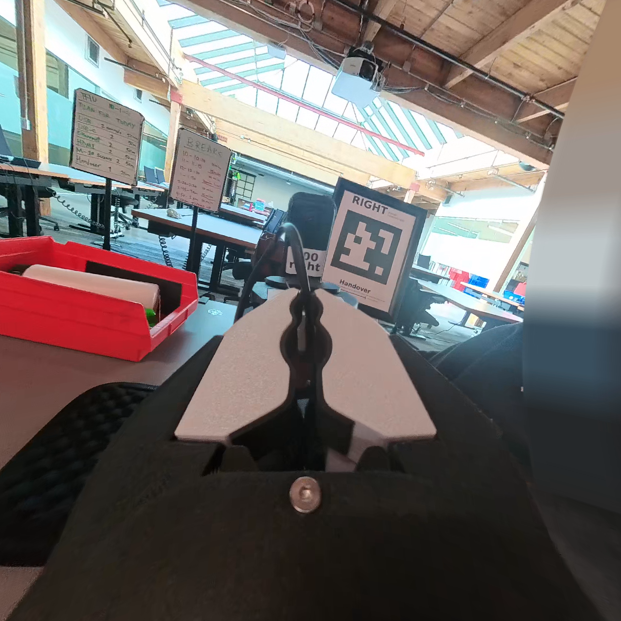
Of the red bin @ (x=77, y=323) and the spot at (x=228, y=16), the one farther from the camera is the spot at (x=228, y=16).
